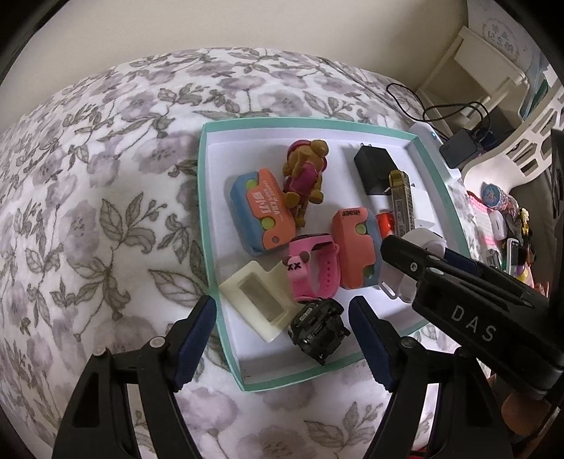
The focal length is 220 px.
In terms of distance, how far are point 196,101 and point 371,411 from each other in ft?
1.32

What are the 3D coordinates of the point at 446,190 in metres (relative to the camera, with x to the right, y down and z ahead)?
(0.220, -0.069, 0.221)

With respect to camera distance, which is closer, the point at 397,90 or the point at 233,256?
the point at 233,256

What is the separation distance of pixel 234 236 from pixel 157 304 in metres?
0.09

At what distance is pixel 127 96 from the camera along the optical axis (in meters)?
0.21

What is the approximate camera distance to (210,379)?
140 mm

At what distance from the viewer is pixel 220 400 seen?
0.14 m

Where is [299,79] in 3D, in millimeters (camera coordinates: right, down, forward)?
(30, -258, 271)

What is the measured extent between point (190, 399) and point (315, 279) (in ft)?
0.48

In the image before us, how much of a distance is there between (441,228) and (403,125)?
19.2 cm

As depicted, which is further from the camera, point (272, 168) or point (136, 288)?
point (272, 168)

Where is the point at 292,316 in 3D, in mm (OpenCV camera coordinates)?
(8, 50, 142)

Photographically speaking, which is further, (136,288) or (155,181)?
(155,181)

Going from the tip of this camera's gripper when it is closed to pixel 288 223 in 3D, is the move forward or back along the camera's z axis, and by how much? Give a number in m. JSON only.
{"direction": "forward", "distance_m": 0.035}

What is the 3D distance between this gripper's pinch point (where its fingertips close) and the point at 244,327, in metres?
0.05

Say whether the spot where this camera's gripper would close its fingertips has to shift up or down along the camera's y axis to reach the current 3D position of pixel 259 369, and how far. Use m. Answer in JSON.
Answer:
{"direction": "down", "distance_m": 0.065}

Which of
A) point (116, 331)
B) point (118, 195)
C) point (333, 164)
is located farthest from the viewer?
point (333, 164)

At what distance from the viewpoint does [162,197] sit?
0.581 feet

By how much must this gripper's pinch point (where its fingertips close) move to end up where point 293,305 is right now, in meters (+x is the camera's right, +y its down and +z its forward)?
(0.009, 0.009, 0.015)

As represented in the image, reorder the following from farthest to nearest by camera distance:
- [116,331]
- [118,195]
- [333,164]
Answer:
[333,164] → [118,195] → [116,331]

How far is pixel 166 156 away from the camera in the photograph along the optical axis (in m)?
0.19

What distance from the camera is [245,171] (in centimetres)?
19.7

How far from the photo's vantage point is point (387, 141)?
250 millimetres

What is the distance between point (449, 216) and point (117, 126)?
449 millimetres

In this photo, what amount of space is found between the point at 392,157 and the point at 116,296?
35.1 centimetres

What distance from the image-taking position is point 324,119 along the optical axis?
20.5cm

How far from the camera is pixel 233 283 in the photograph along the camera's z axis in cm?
13.8
